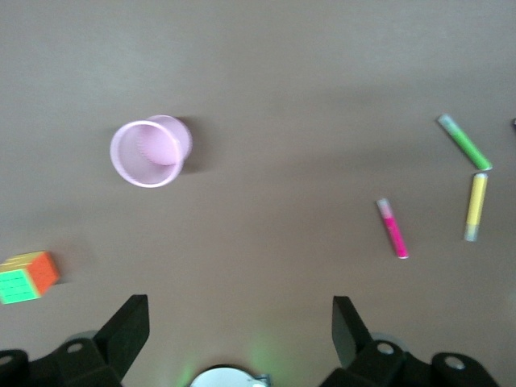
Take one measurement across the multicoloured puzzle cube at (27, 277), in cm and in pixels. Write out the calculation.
Physical span ≈ 8.1 cm
Opposite edges: (24, 254), (31, 299)
Span in pixels = √((31 - 24)² + (299 - 254)²) = 46 px
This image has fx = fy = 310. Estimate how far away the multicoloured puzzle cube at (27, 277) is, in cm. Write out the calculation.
Distance = focal length · physical span / span in pixels = 310 · 8.1 / 46 = 54.6 cm
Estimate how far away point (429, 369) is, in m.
0.100
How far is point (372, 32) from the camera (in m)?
0.458
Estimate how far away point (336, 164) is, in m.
0.527
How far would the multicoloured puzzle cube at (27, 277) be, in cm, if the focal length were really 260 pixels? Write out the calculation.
Distance = focal length · physical span / span in pixels = 260 · 8.1 / 46 = 45.8 cm
